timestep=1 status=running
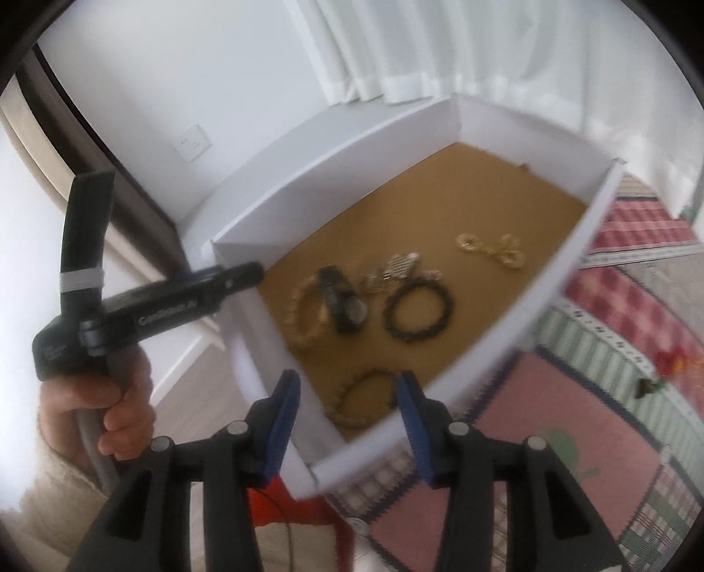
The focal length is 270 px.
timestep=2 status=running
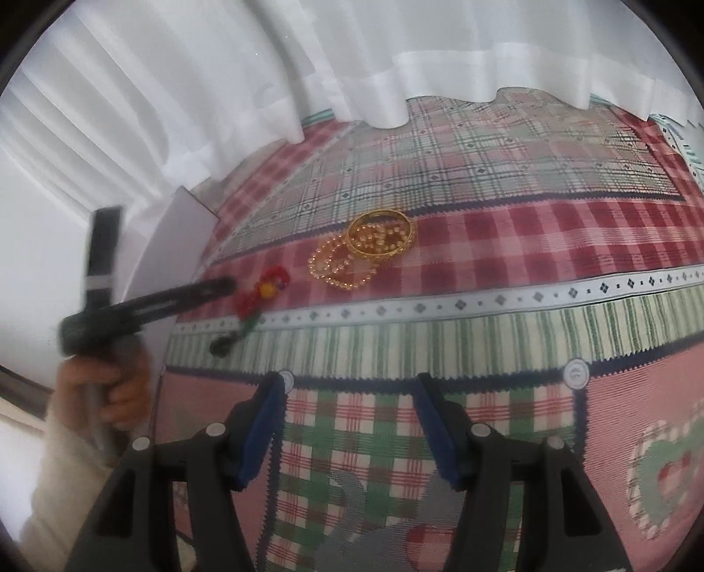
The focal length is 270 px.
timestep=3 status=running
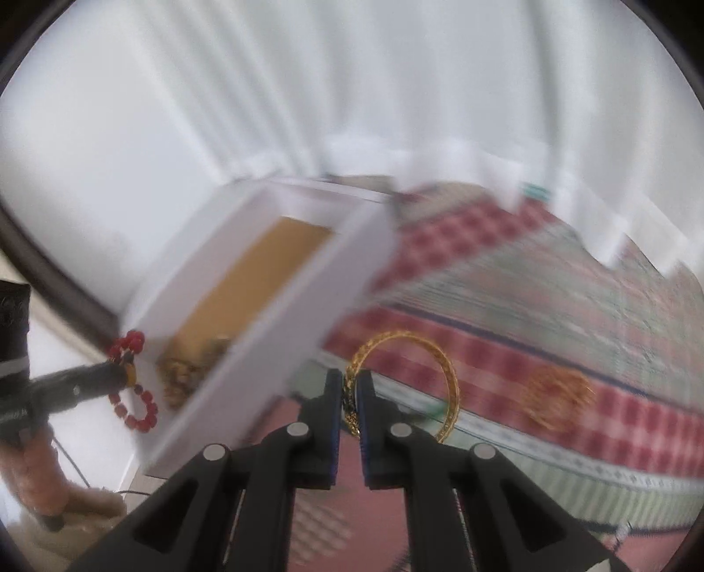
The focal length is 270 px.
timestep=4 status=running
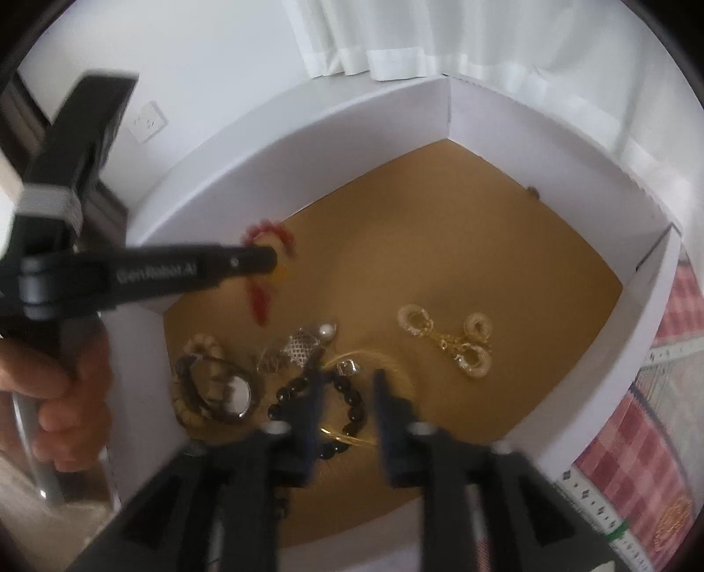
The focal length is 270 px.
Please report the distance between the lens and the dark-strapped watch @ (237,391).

21 cm

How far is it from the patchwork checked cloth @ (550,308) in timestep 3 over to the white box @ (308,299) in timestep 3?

30 cm

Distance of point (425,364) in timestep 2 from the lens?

19 cm

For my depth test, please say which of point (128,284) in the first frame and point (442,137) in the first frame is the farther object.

Point (128,284) in the first frame

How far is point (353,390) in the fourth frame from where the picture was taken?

19 cm

